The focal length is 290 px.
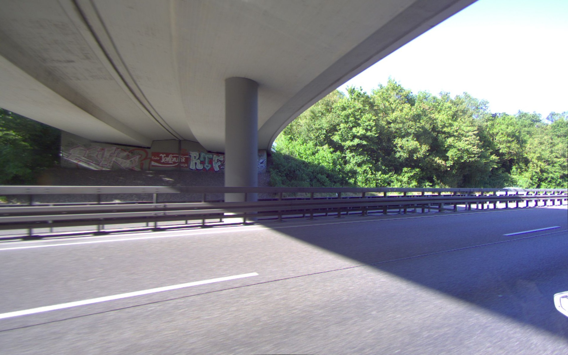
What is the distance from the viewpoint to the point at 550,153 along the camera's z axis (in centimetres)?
5591

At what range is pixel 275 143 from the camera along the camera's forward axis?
122 ft

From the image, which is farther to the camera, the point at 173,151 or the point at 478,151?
the point at 478,151

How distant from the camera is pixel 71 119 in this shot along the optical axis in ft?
59.9

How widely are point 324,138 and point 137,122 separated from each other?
24237mm

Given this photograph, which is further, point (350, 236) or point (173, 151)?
point (173, 151)

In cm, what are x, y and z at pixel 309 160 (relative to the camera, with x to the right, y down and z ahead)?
(286, -220, 3522)

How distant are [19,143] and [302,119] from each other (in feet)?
91.7

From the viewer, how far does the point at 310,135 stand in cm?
3584

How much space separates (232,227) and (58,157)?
25.4 meters

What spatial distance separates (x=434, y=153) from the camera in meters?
42.0

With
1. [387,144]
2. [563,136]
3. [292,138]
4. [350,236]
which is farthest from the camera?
[563,136]

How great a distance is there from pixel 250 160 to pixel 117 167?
21794 mm

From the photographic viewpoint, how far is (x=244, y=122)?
10314 millimetres

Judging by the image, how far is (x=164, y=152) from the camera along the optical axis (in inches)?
1143

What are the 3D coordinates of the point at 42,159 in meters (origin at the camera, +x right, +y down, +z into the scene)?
(-20.62, -1.66, 24.65)

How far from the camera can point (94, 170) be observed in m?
24.9

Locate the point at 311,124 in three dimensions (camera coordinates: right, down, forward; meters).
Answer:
(3.25, -6.88, 37.46)

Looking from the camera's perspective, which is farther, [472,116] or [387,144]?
[472,116]

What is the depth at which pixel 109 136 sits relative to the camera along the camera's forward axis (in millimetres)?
24327

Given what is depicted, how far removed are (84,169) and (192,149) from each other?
31.0 ft

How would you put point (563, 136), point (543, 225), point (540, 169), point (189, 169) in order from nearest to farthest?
point (543, 225), point (189, 169), point (540, 169), point (563, 136)

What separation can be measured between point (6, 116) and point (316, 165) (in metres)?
27.4
